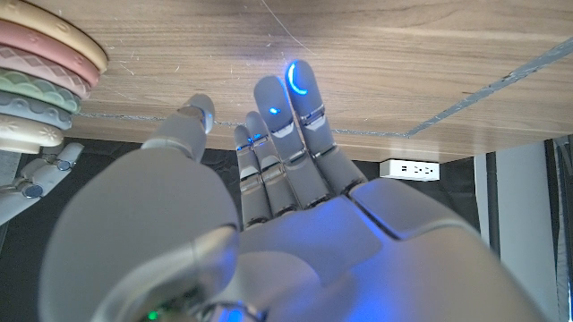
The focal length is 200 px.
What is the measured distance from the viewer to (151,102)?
346 millimetres

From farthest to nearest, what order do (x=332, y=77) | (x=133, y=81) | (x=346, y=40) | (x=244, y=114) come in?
1. (x=244, y=114)
2. (x=133, y=81)
3. (x=332, y=77)
4. (x=346, y=40)

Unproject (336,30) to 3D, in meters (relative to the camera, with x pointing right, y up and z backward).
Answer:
(0.045, 0.103, -0.166)

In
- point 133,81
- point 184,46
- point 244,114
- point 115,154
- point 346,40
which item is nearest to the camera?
point 346,40

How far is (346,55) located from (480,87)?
0.526ft

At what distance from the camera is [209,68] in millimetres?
233

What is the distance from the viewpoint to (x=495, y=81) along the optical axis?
0.209 metres

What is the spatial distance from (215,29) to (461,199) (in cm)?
71.6

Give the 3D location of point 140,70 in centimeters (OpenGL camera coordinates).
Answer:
(-17.8, 11.0, -25.0)

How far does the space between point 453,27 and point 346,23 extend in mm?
81

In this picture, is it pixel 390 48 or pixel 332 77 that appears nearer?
pixel 390 48

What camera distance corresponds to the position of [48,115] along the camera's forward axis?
184 mm

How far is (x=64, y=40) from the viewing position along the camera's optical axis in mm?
182

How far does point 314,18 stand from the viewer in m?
0.156

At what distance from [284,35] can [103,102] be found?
37.9 cm

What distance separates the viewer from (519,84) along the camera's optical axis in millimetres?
211

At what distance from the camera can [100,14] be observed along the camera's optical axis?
173 millimetres

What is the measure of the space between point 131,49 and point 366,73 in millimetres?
254

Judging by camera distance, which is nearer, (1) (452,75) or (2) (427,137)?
(1) (452,75)

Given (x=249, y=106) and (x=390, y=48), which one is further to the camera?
(x=249, y=106)

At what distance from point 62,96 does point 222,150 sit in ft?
1.610

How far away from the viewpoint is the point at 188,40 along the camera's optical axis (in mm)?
193

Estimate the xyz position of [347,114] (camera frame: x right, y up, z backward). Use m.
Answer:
(0.104, 0.076, -0.319)
